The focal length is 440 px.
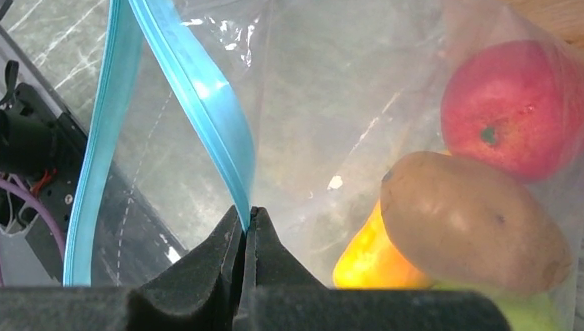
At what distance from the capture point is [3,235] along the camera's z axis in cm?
47.0

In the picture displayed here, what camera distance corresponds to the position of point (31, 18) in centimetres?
53.4

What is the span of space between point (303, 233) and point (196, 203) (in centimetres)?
10.5

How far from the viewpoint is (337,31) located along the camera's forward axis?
354 mm

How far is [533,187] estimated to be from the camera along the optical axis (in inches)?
9.38

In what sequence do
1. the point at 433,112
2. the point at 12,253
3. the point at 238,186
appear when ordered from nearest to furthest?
1. the point at 238,186
2. the point at 433,112
3. the point at 12,253

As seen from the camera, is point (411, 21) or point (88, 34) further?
point (88, 34)

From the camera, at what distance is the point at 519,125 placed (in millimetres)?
231

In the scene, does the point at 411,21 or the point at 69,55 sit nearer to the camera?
the point at 411,21

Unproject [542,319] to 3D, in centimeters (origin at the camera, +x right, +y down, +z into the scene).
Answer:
(12.7, 7.8, 22.7)

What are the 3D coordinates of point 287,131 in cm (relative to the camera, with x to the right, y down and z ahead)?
(-0.4, -2.8, 36.3)

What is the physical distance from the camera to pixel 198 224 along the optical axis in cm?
38.0

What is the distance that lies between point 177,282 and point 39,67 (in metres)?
0.534

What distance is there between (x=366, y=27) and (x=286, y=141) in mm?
110

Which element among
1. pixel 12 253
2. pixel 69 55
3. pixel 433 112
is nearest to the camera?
pixel 433 112

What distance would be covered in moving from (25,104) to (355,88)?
37.9 cm

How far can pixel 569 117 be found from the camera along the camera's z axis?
22.9 centimetres

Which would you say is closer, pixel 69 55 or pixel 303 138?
pixel 303 138

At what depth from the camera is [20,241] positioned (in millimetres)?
458

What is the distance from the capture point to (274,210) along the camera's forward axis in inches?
13.85

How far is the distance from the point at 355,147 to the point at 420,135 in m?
0.049

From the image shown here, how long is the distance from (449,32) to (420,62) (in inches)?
1.09

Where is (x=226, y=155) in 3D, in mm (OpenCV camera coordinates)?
(-19, -3, 122)
